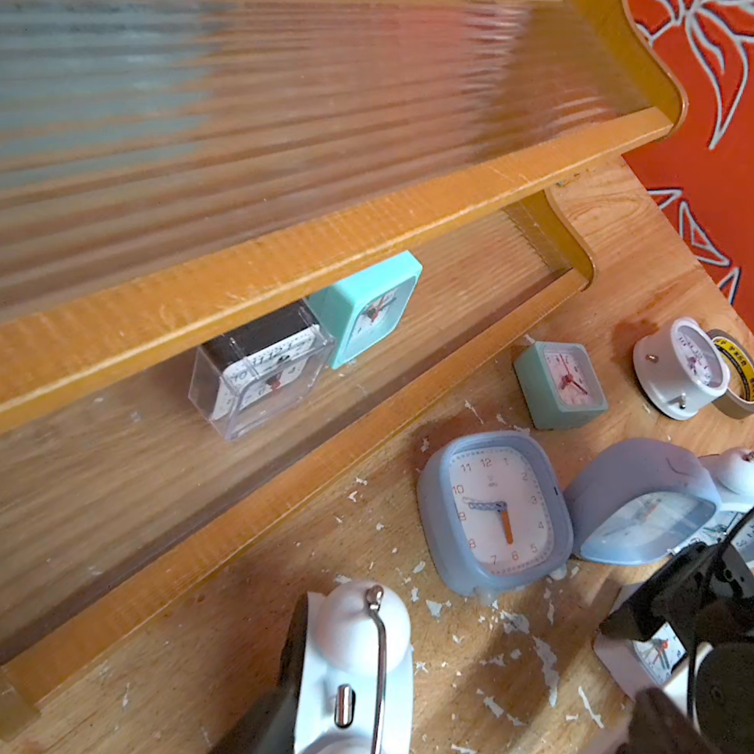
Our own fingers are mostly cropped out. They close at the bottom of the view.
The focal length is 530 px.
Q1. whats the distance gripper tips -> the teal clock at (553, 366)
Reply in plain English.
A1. Measured at the fingertips, my distance to the teal clock at (553, 366) is 13.5 in.

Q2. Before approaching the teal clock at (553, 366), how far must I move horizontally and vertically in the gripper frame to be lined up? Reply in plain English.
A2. Aligning the claw with the teal clock at (553, 366) in the gripper's frame takes 3.1 in to the right and 2.7 in down.

